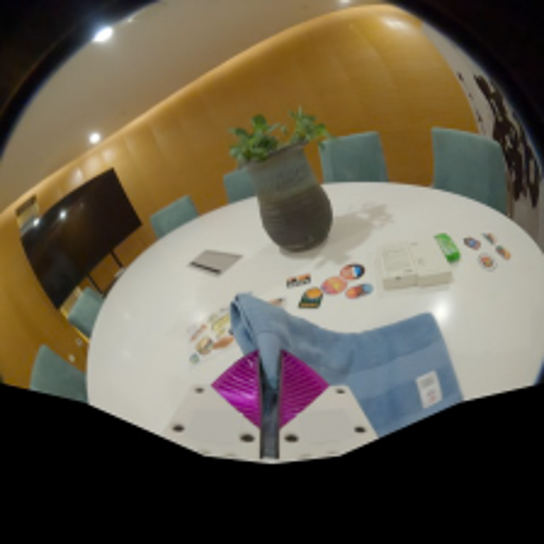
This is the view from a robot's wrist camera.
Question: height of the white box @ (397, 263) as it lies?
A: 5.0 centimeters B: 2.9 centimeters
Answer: B

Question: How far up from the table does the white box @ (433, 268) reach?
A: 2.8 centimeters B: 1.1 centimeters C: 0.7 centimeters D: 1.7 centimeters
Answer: A

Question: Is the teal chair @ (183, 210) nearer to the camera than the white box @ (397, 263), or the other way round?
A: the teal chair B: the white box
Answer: B

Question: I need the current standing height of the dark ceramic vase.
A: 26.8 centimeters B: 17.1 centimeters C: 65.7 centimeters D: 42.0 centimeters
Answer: A

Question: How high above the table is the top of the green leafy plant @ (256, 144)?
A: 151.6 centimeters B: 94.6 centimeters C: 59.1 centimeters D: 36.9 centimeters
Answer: D

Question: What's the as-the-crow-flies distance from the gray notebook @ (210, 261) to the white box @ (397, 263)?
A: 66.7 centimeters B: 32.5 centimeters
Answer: A

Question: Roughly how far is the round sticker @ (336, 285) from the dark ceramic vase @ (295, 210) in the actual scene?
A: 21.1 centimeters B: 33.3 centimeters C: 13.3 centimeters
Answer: A

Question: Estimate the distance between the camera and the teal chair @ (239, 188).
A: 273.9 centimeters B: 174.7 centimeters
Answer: B

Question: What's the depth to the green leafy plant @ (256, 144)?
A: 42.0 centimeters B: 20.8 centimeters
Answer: A

